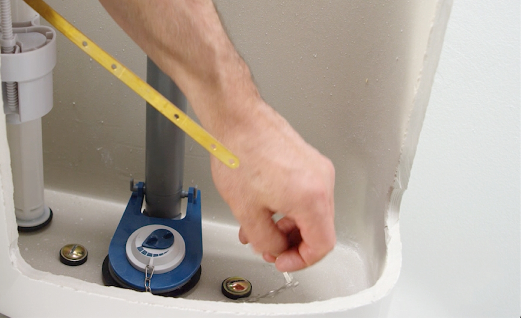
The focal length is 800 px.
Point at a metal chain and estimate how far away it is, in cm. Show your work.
Position in the image: (276, 290)
Edge pixels: (245, 302), (296, 280)
Span in the image = sqrt((296 - 245)^2 + (302 - 280)^2) = 56 px
Physical span: about 4.9 cm
Depth = focal length * physical span / span in the image = 800 * 4.9 / 56 = 70.0 cm
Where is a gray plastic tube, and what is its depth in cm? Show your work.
Position in the image: (163, 150)
Edge pixels: (149, 59), (165, 217)
Span in the image = sqrt((165 - 149)^2 + (217 - 59)^2) = 159 px
Physical span: about 13.5 cm
Depth = focal length * physical span / span in the image = 800 * 13.5 / 159 = 67.9 cm
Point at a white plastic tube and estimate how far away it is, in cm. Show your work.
Position in the image: (28, 172)
Edge pixels: (24, 122), (31, 226)
Span in the image = sqrt((31 - 24)^2 + (226 - 122)^2) = 104 px
Physical span: about 8.7 cm
Depth = focal length * physical span / span in the image = 800 * 8.7 / 104 = 66.9 cm
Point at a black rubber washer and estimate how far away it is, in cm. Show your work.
Position in the image: (117, 282)
Edge pixels: (102, 274), (195, 286)
Span in the image = sqrt((195 - 102)^2 + (286 - 274)^2) = 94 px
Physical span: about 7.9 cm
Depth = focal length * physical span / span in the image = 800 * 7.9 / 94 = 67.2 cm
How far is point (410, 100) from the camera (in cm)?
64.0
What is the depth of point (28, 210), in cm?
71.0
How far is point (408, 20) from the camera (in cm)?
65.0
